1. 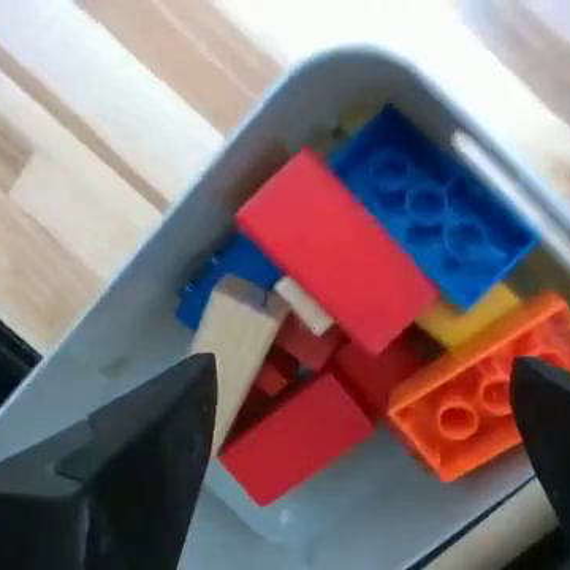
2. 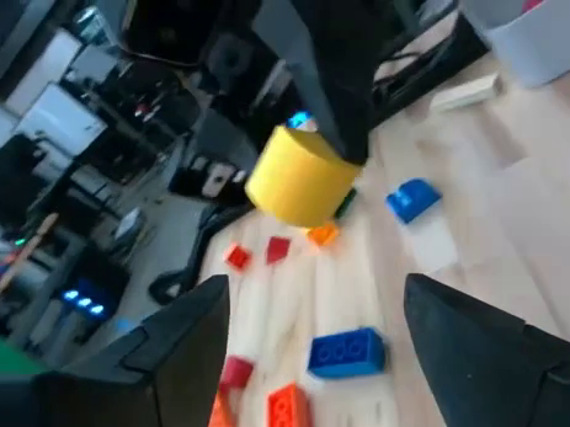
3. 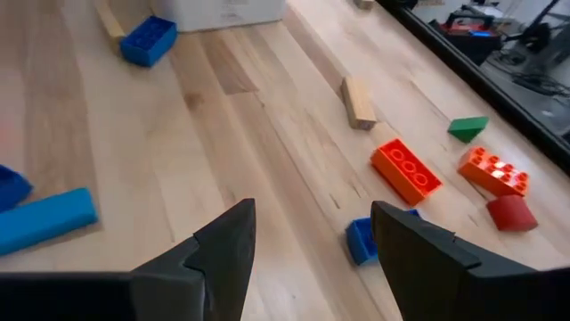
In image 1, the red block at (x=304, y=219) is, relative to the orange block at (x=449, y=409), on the left.
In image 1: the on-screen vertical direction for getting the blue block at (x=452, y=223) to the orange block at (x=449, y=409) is down
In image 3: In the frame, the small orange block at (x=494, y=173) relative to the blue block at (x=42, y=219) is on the right.
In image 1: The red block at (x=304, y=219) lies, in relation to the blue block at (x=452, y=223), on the left side of it in the image.
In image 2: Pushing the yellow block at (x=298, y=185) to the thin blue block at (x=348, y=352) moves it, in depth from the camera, farther
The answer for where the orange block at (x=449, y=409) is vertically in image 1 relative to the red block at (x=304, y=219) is down.
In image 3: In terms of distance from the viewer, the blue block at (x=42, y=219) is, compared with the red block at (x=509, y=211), closer.
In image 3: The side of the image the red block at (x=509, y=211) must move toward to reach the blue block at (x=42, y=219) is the left.
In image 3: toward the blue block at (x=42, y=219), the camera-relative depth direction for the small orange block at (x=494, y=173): closer
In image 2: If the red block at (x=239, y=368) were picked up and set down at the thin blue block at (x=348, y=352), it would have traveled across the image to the right.
